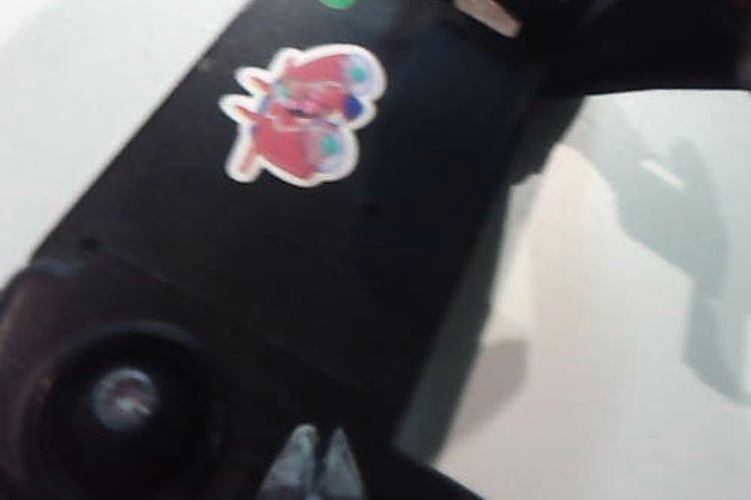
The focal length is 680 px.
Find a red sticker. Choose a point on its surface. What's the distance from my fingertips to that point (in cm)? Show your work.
Where the fingertips would meet: pixel (319, 461), depth ≈ 9.5 cm
Red sticker: pixel (301, 113), depth ≈ 16.3 cm
Forward = object depth − fingertip depth = 16.3 − 9.5 = 6.8 cm
Right of the fingertips ≈ -1.1 cm
Down from the fingertips ≈ -5.5 cm
Total distance = √(forward² + right² + down²) = √(6.8² + (-1.1)² + (-5.5)²) = 8.8 cm
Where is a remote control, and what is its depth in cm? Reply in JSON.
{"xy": [343, 201], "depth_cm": 15.5}
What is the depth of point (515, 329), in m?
0.194
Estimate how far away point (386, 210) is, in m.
0.158
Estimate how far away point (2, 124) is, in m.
0.163
